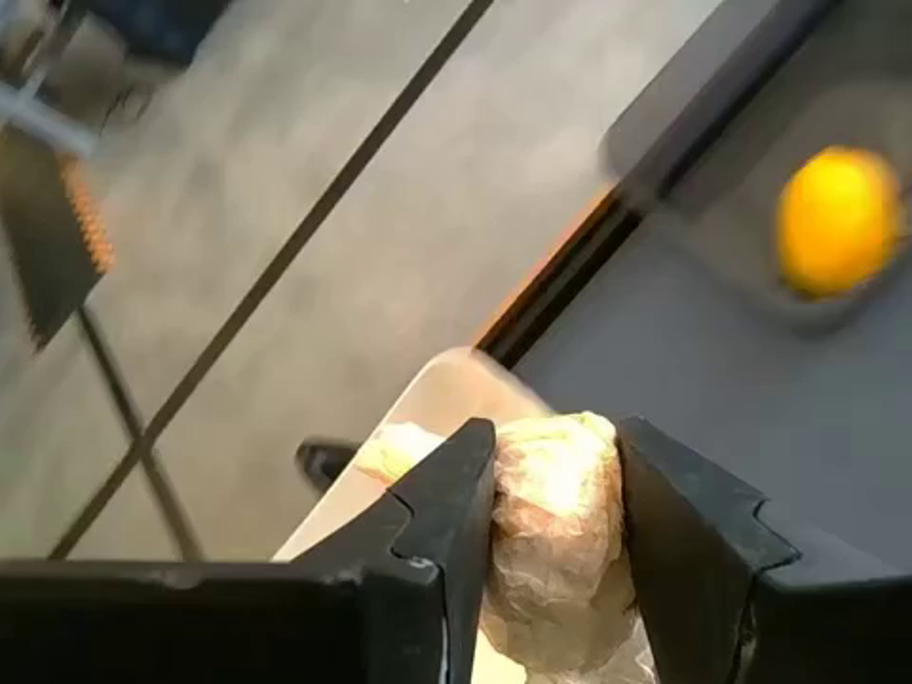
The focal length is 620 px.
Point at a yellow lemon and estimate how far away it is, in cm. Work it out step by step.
Position in the image: (838, 206)
Edge pixels: (838, 147), (838, 293)
Apparent size = 293 - 147 = 146 px
Actual size ≈ 6.8 cm
Depth = focal length · actual size / apparent size = 620 · 6.8 / 146 = 28.9 cm
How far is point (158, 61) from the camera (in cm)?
243.0
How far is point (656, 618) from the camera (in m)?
0.08
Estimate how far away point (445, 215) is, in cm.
152.6
